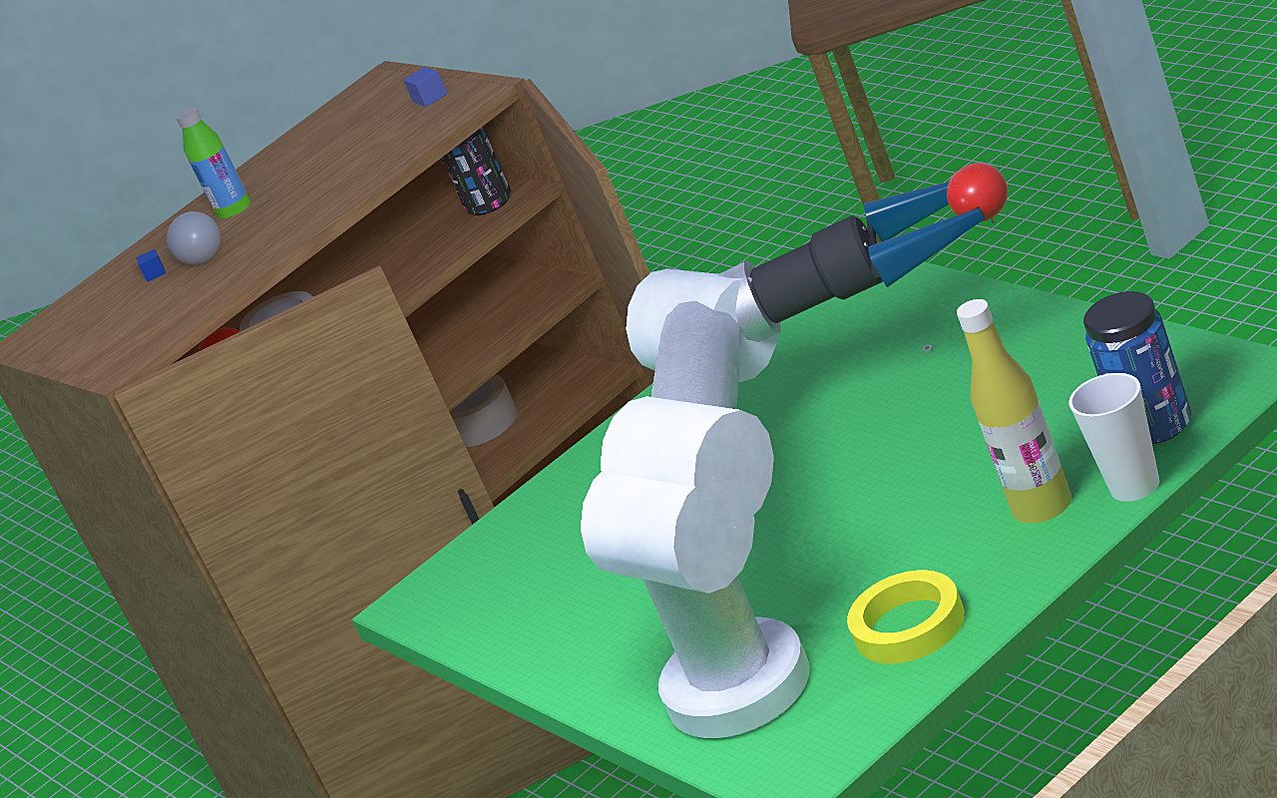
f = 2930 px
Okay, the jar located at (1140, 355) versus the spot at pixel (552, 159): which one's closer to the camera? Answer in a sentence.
I'd say the jar located at (1140, 355).

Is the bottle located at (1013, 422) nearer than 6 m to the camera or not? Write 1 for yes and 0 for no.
1

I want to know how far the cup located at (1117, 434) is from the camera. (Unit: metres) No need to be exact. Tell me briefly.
Roughly 2.7 m.

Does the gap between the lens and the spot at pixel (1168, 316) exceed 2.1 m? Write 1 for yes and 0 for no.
1

